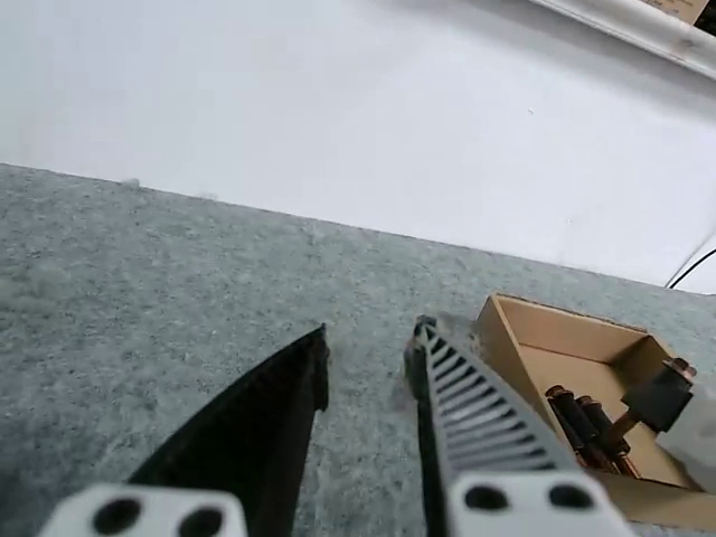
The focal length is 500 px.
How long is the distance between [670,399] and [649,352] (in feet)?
0.441

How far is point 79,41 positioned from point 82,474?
0.302 meters

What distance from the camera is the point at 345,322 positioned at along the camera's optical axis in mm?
364

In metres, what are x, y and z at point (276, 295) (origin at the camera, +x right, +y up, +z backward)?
(-0.058, -0.020, -0.364)

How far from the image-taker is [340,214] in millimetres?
491

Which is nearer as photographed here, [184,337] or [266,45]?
[184,337]

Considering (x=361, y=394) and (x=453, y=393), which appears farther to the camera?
(x=361, y=394)

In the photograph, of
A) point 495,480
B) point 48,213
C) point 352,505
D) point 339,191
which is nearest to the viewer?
point 495,480

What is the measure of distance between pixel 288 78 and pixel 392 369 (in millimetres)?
246

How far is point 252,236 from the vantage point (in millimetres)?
423

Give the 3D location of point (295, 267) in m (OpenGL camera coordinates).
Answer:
(-0.049, 0.001, -0.404)

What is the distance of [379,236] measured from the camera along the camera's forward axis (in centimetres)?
50.1

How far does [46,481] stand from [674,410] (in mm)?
318

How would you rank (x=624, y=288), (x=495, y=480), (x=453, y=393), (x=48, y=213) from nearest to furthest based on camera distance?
(x=495, y=480)
(x=453, y=393)
(x=48, y=213)
(x=624, y=288)

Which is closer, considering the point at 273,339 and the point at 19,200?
the point at 273,339

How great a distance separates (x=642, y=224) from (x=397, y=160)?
1.053 ft

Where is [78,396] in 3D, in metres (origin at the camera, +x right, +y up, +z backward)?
(-0.135, -0.062, -0.245)

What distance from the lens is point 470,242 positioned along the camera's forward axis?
54.8 cm

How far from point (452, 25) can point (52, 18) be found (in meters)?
0.298

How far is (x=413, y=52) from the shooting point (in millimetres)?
419

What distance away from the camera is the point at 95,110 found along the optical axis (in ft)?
1.278

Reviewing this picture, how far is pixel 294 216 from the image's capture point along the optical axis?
47.8 centimetres

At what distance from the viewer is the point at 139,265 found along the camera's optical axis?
1.127 feet
